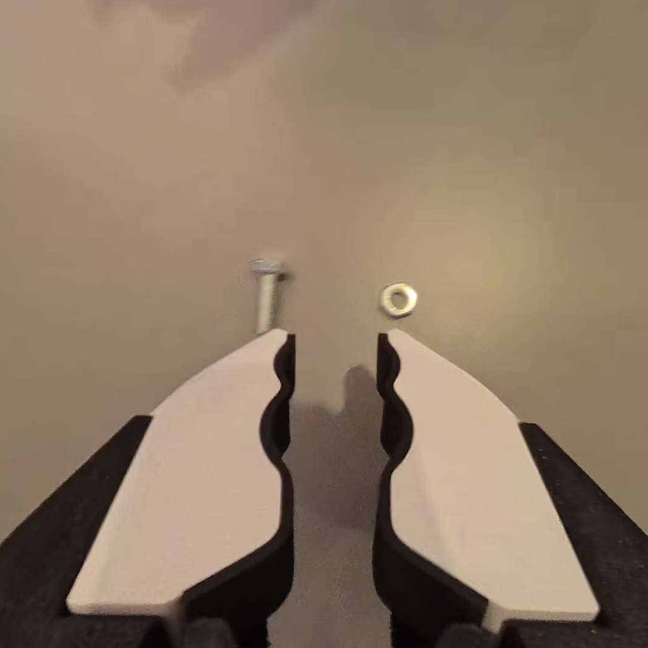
Roughly how far is the spot at (283, 359) from the grey table at (643, 224) in the actual scene?
(A) 170 millimeters
(B) 305 millimeters
Answer: A
Distance of the grey table at (643, 224) from the lens?
(A) 201 millimeters
(B) 108 millimeters
(C) 58 millimeters
Answer: A
Distance, the bolt at (266, 294) to the nut at (398, 298)?
(A) 56 millimeters
(B) 79 millimeters
(C) 40 millimeters
(D) 110 millimeters
Answer: A
how far the spot at (113, 601) from the spot at (495, 307)
(A) 180 millimeters
(B) 366 millimeters
(C) 256 millimeters
(D) 521 millimeters
Answer: A
